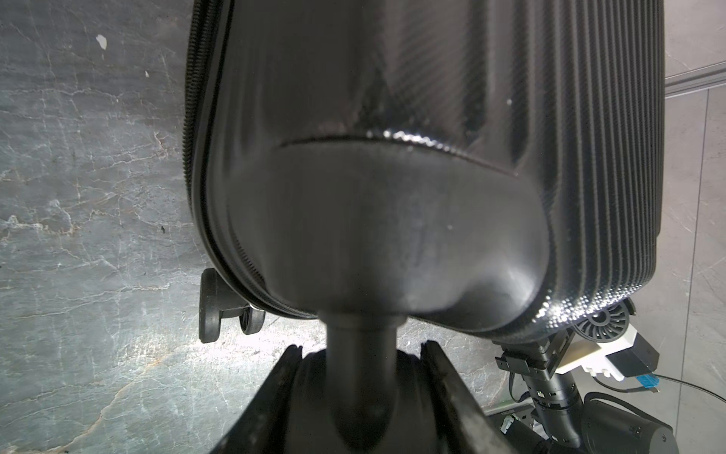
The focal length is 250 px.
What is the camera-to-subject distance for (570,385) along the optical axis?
12.22 inches

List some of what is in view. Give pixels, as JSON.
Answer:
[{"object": "caster wheel", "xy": [210, 307]}]

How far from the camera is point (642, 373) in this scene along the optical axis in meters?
0.258

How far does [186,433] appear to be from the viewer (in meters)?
0.253

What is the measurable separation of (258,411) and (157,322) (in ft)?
0.809

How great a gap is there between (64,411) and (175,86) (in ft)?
0.915

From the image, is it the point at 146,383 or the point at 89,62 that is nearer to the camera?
the point at 89,62

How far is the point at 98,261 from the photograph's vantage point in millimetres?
218

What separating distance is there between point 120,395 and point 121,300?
8.1cm

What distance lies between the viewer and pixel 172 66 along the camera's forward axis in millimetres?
238

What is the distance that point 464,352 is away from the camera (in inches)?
17.62

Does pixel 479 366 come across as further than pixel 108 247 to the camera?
Yes

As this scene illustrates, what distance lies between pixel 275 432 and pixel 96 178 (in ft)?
0.878

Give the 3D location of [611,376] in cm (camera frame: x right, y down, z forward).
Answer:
(30.8, 18.1, 31.2)

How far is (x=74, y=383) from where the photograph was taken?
0.703 ft

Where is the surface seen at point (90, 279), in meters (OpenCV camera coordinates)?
(-0.231, 0.048, 0.216)

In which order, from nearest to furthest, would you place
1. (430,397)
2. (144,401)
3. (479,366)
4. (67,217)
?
(430,397)
(67,217)
(144,401)
(479,366)

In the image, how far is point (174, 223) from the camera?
0.796 feet
